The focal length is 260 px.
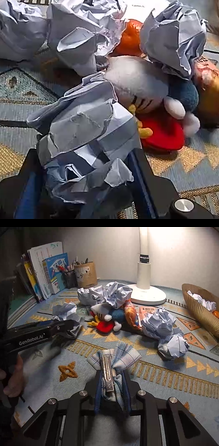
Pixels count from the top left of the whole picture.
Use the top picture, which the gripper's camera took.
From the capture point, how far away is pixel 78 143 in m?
0.101

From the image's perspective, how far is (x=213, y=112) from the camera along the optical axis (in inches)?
8.17

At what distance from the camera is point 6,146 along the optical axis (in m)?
0.155

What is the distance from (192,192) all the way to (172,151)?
36 millimetres

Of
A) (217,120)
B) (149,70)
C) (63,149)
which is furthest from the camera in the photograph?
(217,120)

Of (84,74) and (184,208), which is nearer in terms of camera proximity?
(184,208)

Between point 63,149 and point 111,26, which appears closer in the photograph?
point 63,149

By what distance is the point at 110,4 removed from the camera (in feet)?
0.790

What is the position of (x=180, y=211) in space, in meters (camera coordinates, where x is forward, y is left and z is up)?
(0.079, -0.024, -0.034)

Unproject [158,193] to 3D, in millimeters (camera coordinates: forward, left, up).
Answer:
(91, -19, -31)

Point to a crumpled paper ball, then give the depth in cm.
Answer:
(87, 145), 10.3 cm

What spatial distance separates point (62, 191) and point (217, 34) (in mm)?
392

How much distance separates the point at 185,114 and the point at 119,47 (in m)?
0.096

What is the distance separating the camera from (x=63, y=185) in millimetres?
96

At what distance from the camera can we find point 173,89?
0.614ft

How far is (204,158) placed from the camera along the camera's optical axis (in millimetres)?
195

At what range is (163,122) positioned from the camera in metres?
0.190

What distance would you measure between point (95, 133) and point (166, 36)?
3.74 inches
